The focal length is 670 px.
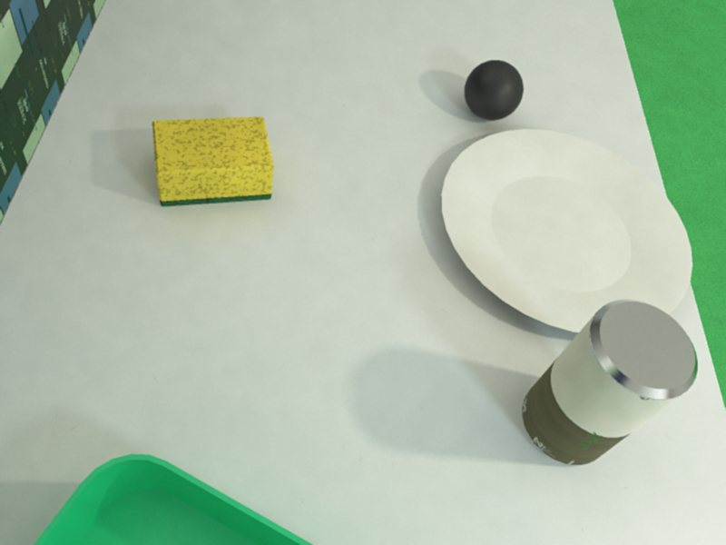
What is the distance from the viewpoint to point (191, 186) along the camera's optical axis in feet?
1.736

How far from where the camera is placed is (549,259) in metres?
0.571

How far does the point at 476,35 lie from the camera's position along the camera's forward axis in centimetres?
74.4

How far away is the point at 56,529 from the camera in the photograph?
35.0cm

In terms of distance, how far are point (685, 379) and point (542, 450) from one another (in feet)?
0.404

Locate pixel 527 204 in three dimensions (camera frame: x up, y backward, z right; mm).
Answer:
(61, -604, 148)

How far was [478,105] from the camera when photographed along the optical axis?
63.5 cm

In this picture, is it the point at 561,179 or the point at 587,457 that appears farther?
the point at 561,179

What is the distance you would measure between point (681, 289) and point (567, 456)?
0.644 feet

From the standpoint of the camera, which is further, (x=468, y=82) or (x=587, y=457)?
(x=468, y=82)

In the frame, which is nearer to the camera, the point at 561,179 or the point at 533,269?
the point at 533,269

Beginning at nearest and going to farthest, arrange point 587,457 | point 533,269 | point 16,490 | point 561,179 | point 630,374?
point 630,374, point 16,490, point 587,457, point 533,269, point 561,179

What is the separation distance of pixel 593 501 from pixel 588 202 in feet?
0.910

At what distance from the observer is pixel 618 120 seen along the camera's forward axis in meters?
0.699

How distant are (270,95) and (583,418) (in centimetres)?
40.6

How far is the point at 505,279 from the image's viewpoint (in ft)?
1.775

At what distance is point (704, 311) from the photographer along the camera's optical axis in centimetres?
154.7

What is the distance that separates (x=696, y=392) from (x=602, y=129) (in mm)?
291

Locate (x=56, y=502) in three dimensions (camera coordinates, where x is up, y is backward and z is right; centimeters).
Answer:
(-13.9, -40.5, -18.5)

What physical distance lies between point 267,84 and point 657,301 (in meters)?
0.403

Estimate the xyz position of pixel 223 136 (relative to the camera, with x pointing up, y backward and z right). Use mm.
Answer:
(110, -541, -112)

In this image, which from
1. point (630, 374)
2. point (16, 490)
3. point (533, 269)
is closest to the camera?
point (630, 374)

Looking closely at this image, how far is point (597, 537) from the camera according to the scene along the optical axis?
0.446m
